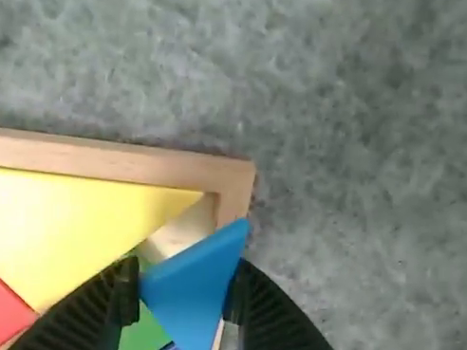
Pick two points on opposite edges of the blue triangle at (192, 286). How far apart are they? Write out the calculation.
Physical size ~ 2.4 cm
Edge pixels: (145, 272), (225, 297)
Size in the image = sqrt((225 - 145)**2 + (297 - 272)**2) = 84 px
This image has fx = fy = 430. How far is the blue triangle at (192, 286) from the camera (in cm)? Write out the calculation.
Distance from the camera = focal length * physical size / size in the image = 430 * 2.4 / 84 = 12.3 cm
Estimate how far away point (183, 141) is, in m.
0.132
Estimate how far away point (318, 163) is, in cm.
13.4
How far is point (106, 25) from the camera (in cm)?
12.1
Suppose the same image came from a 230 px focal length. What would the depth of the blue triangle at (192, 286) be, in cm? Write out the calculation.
Distance from the camera = focal length * physical size / size in the image = 230 * 2.4 / 84 = 6.6 cm
